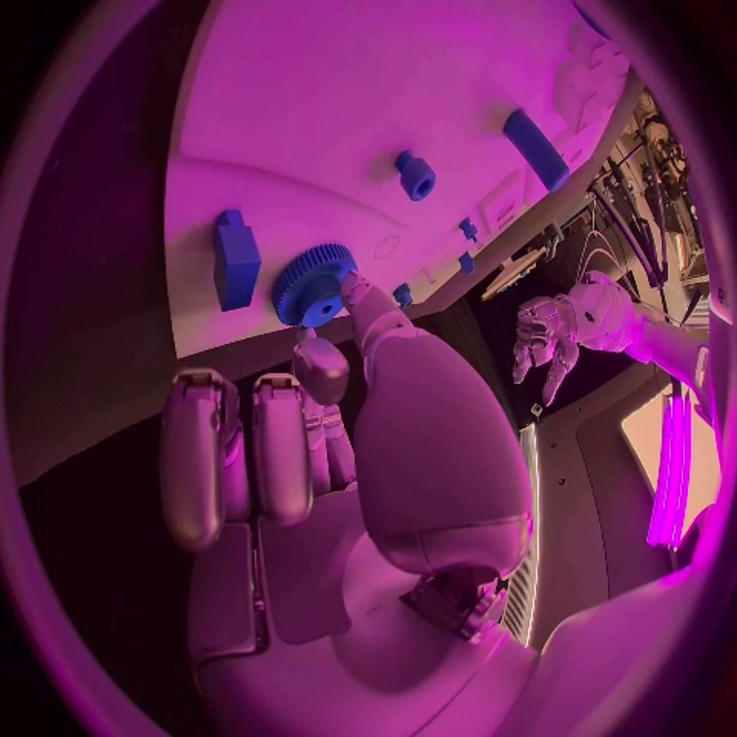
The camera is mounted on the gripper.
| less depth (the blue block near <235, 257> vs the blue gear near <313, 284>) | blue block |
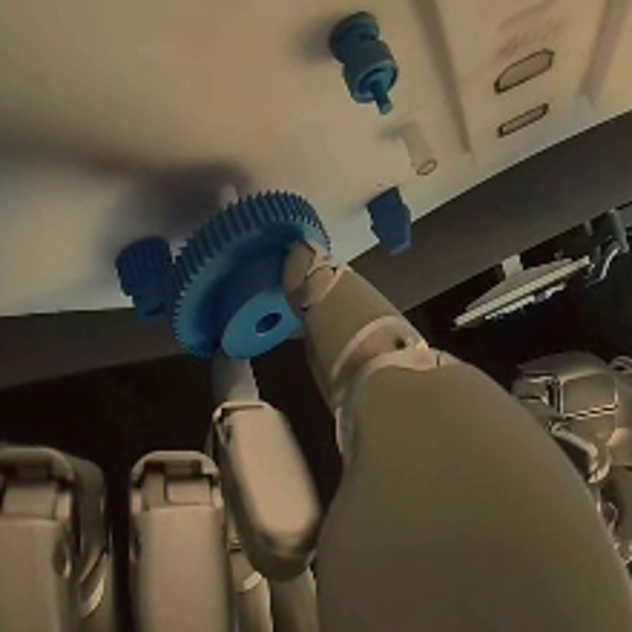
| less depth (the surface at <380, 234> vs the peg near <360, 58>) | peg near <360, 58> |
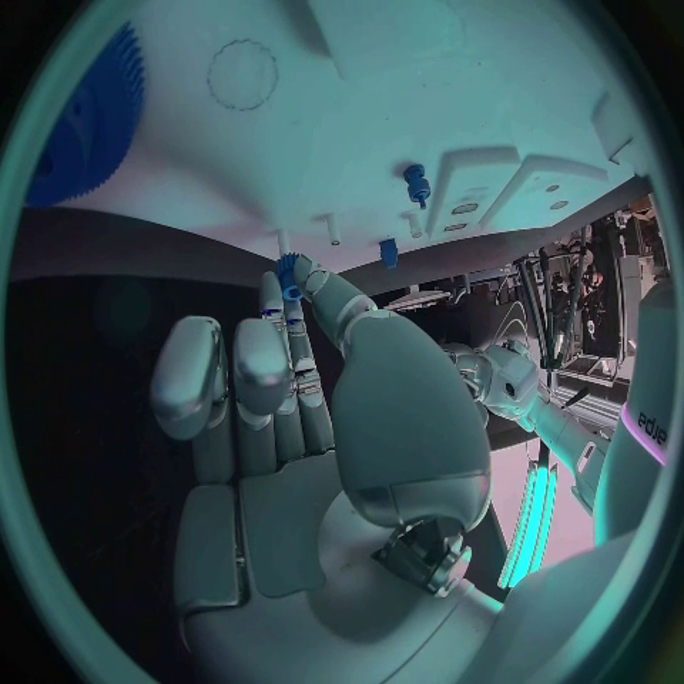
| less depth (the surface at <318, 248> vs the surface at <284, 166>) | surface at <284, 166> |
